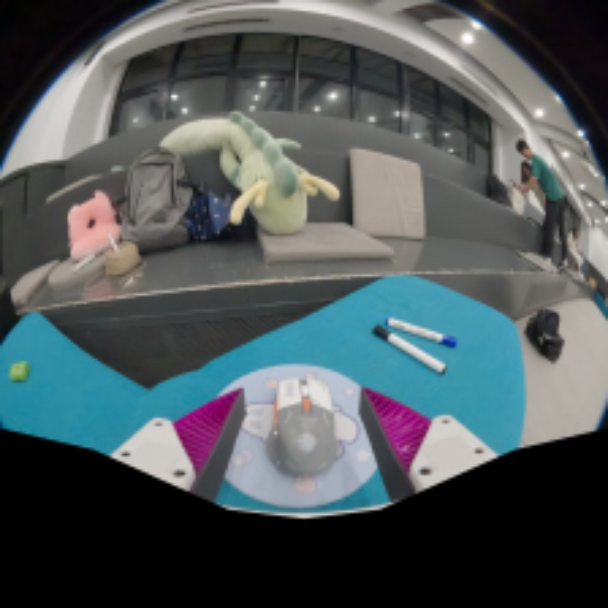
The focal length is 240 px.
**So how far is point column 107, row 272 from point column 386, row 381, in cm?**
86.7 cm

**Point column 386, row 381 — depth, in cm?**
30.0 cm

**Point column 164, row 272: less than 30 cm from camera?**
no

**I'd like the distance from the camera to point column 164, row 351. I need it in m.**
0.569 m

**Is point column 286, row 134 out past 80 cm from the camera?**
yes

